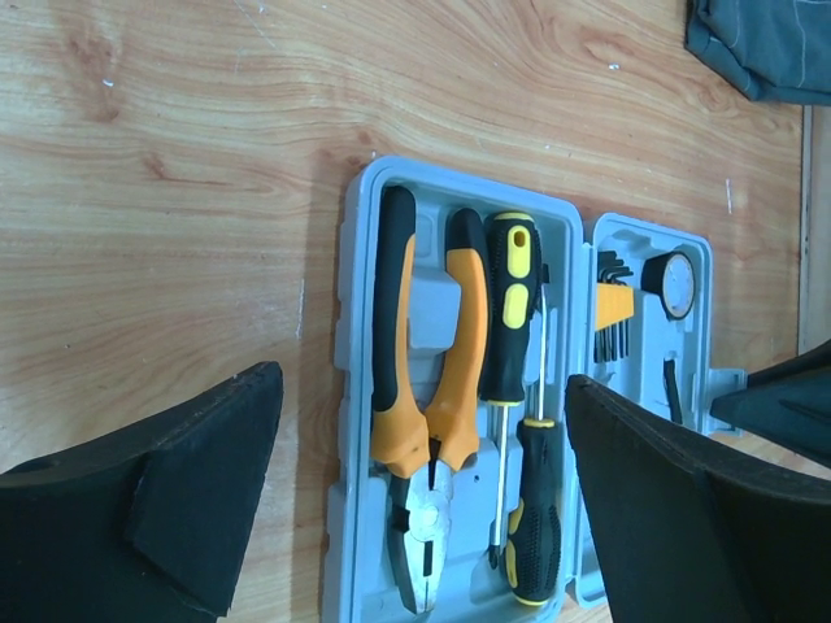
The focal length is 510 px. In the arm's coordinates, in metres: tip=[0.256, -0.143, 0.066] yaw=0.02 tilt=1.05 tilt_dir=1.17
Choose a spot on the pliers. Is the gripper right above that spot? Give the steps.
Pliers: at (425, 447)
Spot straight below the gripper: (366, 371)
Gap right in the picture ≈ 0.025 m
Gap up in the picture ≈ -0.030 m
Picture right, in the arm's axes = (cos(yaw), sin(yaw)) = (cos(0.02), sin(0.02)) = (1.000, 0.020)
Picture up, in the arm's axes = (-sin(yaw), cos(yaw)) = (-0.020, 1.000)
Move = gap right · picture right + gap up · picture up = 0.025 · (1.000, 0.020) + (-0.030) · (-0.020, 1.000) = (0.026, -0.029) m
New position = tip + move = (0.256, -0.143) + (0.026, -0.029) = (0.282, -0.172) m
Length of the move = √(0.026² + (-0.029)²) = 0.039 m
Lined up (within 0.02 m)? 0.039 ≥ 0.02, so no
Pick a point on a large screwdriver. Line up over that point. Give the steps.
Large screwdriver: at (514, 253)
Spot straight below the gripper: (366, 371)
Gap right in the picture ≈ 0.067 m
Gap up in the picture ≈ 0.048 m
Picture right, in the arm's axes = (cos(yaw), sin(yaw)) = (cos(0.02), sin(0.02)) = (1.000, 0.020)
Picture up, in the arm's axes = (-sin(yaw), cos(yaw)) = (-0.020, 1.000)
Move = gap right · picture right + gap up · picture up = 0.067 · (1.000, 0.020) + 0.048 · (-0.020, 1.000) = (0.066, 0.049) m
New position = tip + move = (0.256, -0.143) + (0.066, 0.049) = (0.322, -0.094) m
Length of the move = √(0.066² + 0.049²) = 0.082 m
Already lined up (within 0.02 m)? 0.082 ≥ 0.02, so no
